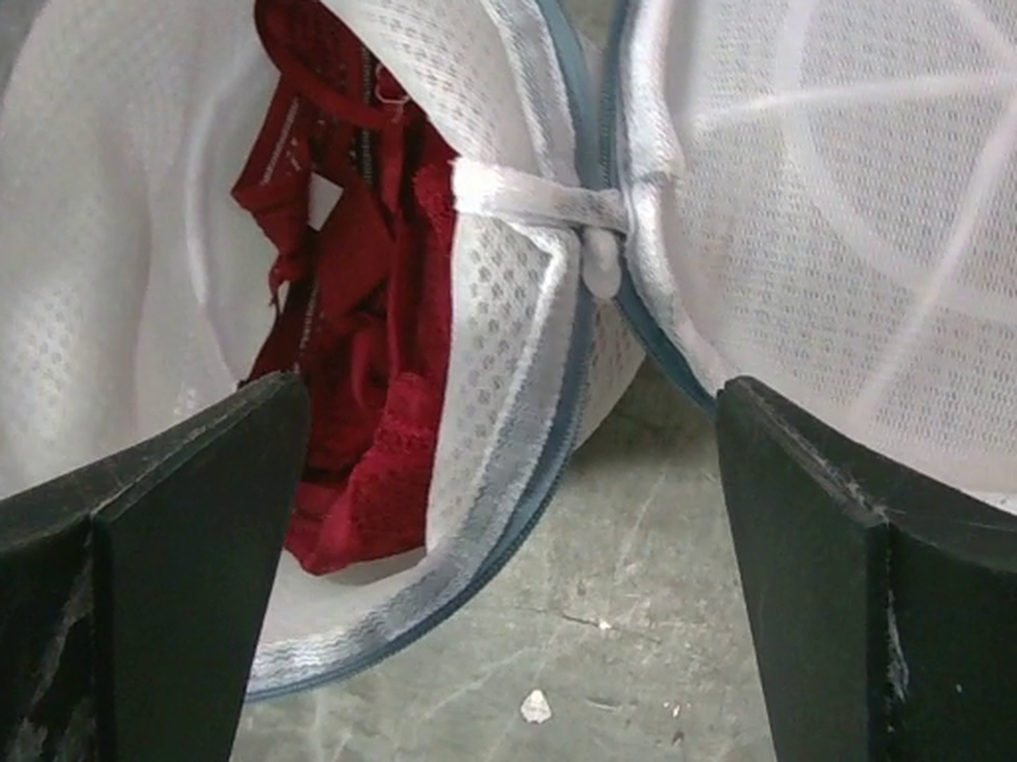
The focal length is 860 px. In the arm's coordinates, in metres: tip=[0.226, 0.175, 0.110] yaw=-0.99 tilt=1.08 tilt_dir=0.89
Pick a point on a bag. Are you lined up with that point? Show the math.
Bag: pixel (944, 180)
Going straight down, the gripper lands at: (518, 393)
Offset right in the image ≈ 0.068 m
Offset up in the image ≈ 0.038 m
Image right, in the arm's axes = (cos(yaw), sin(yaw)) = (cos(-0.99), sin(-0.99)) = (0.549, -0.836)
Image up, in the arm's axes = (-sin(yaw), cos(yaw)) = (0.836, 0.549)
Move = offset right · image right + offset up · image up = 0.068 · (0.549, -0.836) + 0.038 · (0.836, 0.549) = (0.069, -0.036) m
New position = tip + move = (0.226, 0.175) + (0.069, -0.036) = (0.295, 0.139) m
Length of the move = √(0.069² + (-0.036)²) = 0.078 m
Lined up (within 0.02 m)? 0.078 ≥ 0.02, so no
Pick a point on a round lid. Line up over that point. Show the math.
Round lid: pixel (992, 72)
Going straight down, the gripper lands at: (518, 393)
Offset right in the image ≈ 0.076 m
Offset up in the image ≈ 0.059 m
Image right, in the arm's axes = (cos(yaw), sin(yaw)) = (cos(-0.99), sin(-0.99)) = (0.549, -0.836)
Image up, in the arm's axes = (-sin(yaw), cos(yaw)) = (0.836, 0.549)
Move = offset right · image right + offset up · image up = 0.076 · (0.549, -0.836) + 0.059 · (0.836, 0.549) = (0.091, -0.031) m
New position = tip + move = (0.226, 0.175) + (0.091, -0.031) = (0.317, 0.144) m
Length of the move = √(0.091² + (-0.031)²) = 0.096 m
Lined up before moving (within 0.02 m)? 0.096 ≥ 0.02, so no
